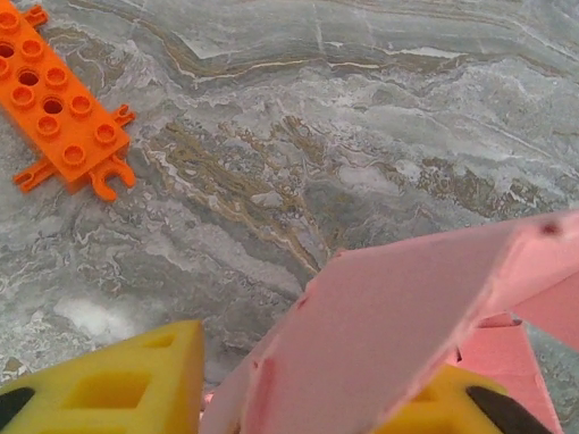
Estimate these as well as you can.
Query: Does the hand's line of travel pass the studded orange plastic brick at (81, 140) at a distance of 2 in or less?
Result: No
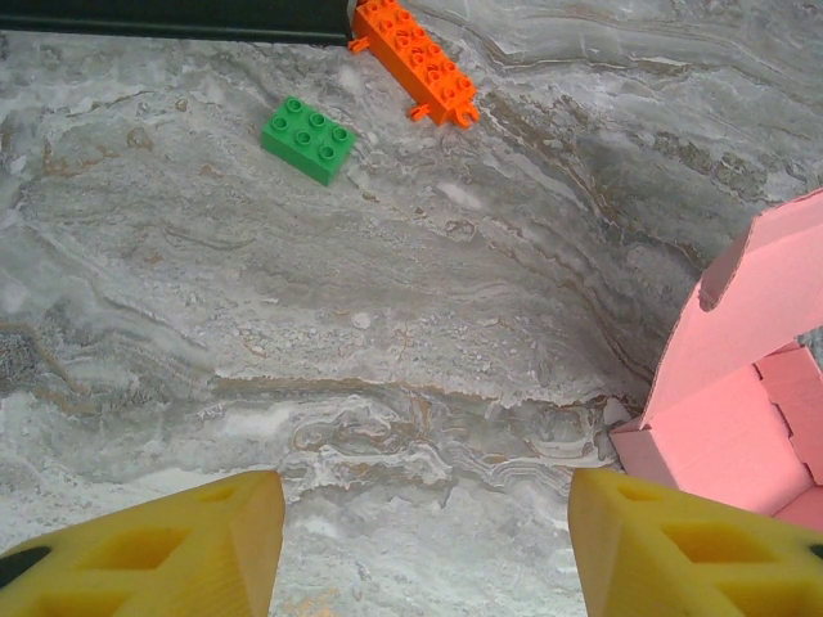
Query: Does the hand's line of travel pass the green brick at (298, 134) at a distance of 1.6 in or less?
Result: No
